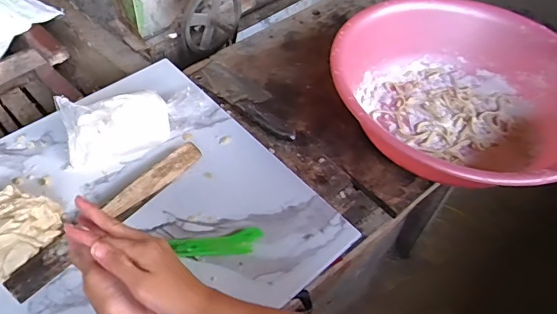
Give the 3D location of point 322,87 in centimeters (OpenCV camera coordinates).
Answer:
(8.0, -12.9, 80.0)

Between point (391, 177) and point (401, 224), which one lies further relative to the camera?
point (401, 224)

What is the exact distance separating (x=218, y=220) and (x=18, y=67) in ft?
2.930

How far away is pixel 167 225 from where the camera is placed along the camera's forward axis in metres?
0.604

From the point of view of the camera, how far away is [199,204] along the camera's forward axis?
2.066 feet

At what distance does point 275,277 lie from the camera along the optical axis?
0.570 metres

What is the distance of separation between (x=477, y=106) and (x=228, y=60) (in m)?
0.469

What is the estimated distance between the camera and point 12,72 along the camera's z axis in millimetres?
1144

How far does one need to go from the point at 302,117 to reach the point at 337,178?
0.454 ft

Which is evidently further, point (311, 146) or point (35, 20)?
point (35, 20)

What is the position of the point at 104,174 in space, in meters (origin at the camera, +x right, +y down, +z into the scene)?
(-0.267, 0.028, 0.648)

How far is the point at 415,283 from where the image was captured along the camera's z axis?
59.69 inches

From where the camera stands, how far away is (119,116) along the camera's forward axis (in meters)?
0.633

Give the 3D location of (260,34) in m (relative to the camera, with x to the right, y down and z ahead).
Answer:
(-0.040, -0.263, 0.911)

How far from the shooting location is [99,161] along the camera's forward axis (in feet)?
2.115

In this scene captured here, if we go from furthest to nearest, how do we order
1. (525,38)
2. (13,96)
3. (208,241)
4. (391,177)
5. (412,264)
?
(412,264), (13,96), (525,38), (391,177), (208,241)

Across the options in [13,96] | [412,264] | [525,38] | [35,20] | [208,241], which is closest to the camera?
[208,241]

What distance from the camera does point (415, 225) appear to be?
4.496 ft

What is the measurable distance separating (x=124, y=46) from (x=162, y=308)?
0.949m

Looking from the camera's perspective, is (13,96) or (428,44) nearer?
(428,44)

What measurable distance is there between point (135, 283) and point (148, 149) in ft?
1.103

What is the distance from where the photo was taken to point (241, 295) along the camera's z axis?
1.838ft

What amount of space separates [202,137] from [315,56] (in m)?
0.312
